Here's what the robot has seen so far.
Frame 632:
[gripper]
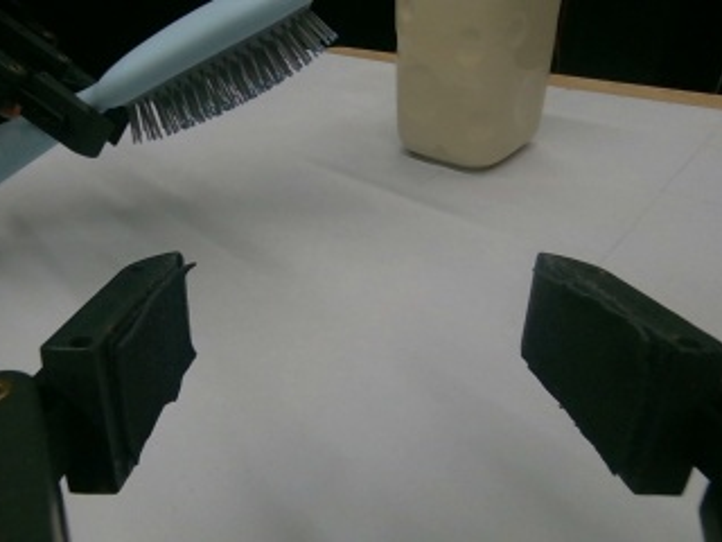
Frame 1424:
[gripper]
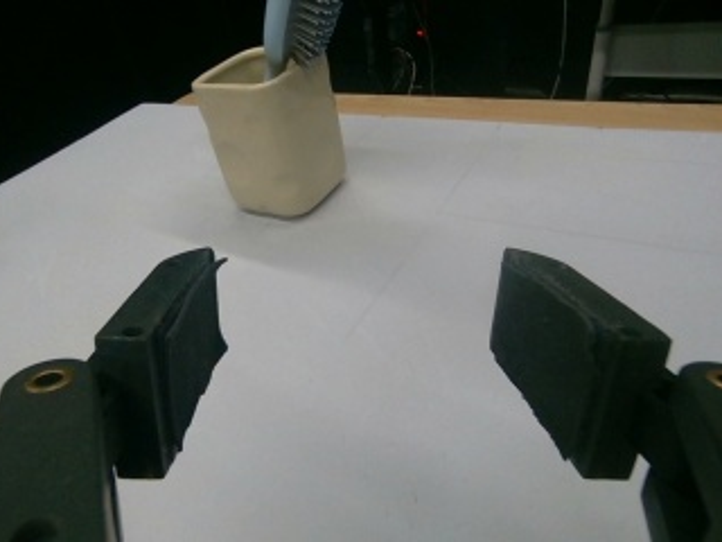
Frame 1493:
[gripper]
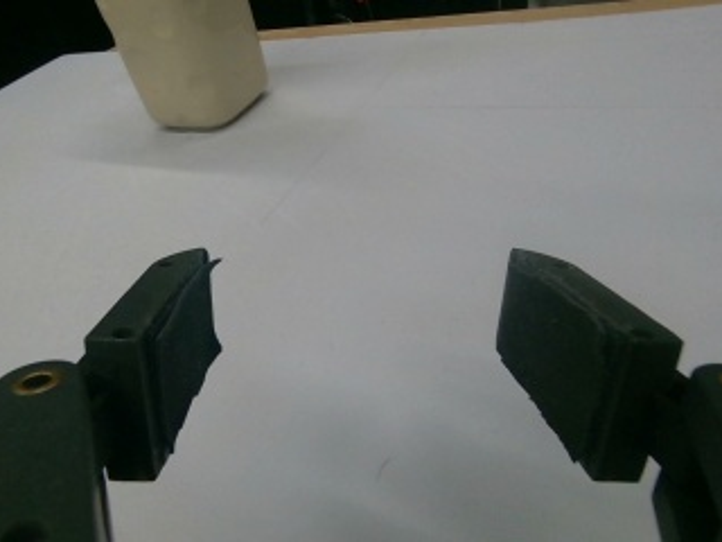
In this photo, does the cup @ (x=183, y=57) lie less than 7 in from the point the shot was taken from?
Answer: No.
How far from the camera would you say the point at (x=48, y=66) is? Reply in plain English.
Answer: 23.7 in or so.
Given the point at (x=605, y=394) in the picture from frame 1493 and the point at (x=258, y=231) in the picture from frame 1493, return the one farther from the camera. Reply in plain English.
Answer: Probably the point at (x=258, y=231) in the picture from frame 1493.
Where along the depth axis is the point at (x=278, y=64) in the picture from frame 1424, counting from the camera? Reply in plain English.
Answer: Its depth is about 12.6 in.
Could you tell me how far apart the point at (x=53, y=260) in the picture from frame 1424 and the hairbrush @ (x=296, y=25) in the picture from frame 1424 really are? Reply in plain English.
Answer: About 10.8 in apart.
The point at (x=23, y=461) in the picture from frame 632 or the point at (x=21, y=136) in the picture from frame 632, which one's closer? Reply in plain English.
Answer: The point at (x=23, y=461) in the picture from frame 632 is the nearer one.
